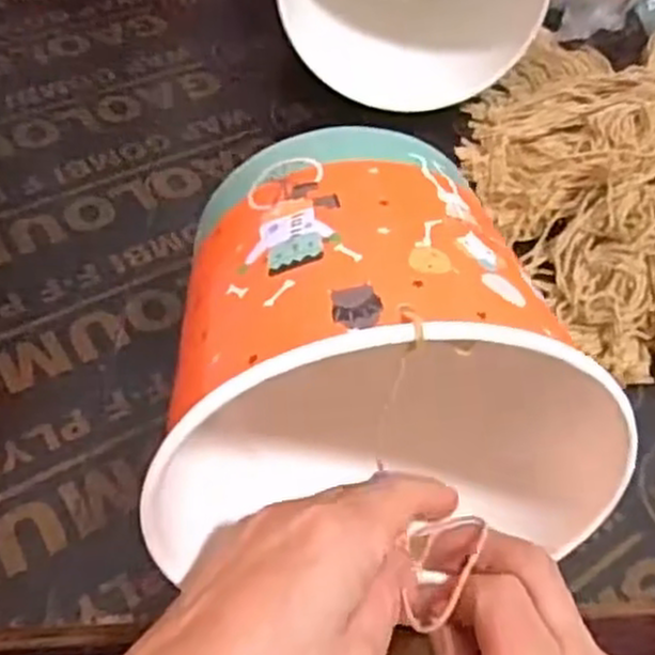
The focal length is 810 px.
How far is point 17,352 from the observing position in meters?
0.41

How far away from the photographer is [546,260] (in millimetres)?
455

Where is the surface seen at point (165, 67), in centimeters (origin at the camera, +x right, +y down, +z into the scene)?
(-11.4, -18.2, 56.2)

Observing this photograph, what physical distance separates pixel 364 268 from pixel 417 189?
0.06 meters

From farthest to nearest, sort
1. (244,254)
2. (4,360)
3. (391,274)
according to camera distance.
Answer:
(4,360) → (244,254) → (391,274)

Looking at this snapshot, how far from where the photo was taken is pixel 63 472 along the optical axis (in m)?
0.37

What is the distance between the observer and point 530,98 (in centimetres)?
52.7

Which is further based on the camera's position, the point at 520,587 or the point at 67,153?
the point at 67,153

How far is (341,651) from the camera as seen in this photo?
248 millimetres

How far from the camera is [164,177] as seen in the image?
0.49 meters

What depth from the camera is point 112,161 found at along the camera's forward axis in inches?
19.61

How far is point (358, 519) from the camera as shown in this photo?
262 mm

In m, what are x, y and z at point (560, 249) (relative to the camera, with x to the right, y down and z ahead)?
(0.132, -0.044, 0.455)

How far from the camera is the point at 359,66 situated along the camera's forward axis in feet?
1.71

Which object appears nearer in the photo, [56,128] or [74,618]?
[74,618]

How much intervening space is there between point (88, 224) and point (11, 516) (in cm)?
17.6

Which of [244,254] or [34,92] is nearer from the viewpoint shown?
[244,254]

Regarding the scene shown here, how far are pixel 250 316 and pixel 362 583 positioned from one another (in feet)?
0.29

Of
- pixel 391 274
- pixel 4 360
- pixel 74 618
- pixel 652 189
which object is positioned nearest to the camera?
pixel 391 274

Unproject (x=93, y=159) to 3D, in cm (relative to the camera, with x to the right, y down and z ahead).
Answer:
(-14.3, -10.3, 49.9)

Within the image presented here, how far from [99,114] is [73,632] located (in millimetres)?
324

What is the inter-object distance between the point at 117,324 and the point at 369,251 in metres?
0.20

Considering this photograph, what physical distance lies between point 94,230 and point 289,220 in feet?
0.72
